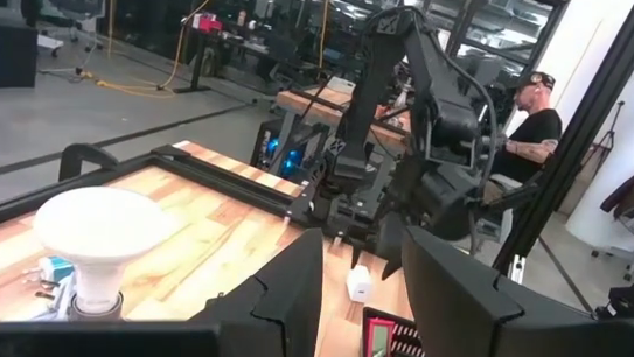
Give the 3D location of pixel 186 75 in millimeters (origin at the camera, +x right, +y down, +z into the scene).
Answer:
(-1747, -1383, 5127)

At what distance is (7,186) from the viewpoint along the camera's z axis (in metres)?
2.26

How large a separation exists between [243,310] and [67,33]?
6058mm

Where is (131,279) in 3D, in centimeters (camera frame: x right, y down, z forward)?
(-24.6, 13.4, 50.9)

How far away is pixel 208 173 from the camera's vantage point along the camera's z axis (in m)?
0.87

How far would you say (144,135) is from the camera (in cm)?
347.7

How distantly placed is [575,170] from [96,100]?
4.39 m

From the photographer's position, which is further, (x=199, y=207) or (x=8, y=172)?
(x=8, y=172)

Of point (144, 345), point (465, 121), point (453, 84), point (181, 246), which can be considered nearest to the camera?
point (144, 345)

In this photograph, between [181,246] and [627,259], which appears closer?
[181,246]

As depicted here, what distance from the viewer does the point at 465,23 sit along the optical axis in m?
1.83

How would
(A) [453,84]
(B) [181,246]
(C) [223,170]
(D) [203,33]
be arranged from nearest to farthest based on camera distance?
(A) [453,84]
(B) [181,246]
(C) [223,170]
(D) [203,33]

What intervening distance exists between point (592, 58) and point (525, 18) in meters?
0.78

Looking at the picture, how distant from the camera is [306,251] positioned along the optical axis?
0.286 ft

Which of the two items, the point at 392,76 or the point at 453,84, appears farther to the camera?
the point at 392,76

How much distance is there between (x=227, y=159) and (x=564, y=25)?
414.7 cm

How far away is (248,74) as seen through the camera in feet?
16.63

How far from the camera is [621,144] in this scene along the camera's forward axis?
3.79 meters

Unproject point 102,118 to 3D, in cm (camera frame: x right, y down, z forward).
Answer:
(-201.7, -56.5, 362.0)

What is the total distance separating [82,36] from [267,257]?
5559 mm

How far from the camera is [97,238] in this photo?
0.30 m

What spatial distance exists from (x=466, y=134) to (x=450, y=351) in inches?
16.94

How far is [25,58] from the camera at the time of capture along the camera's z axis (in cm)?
354.7
